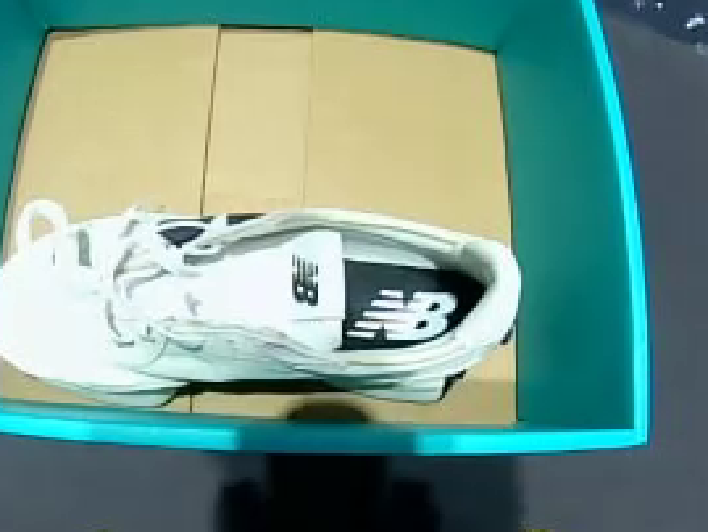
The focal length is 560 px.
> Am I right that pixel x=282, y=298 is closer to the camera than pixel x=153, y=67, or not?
yes
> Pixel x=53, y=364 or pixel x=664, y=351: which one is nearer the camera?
pixel x=53, y=364
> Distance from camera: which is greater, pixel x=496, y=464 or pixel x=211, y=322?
pixel x=496, y=464
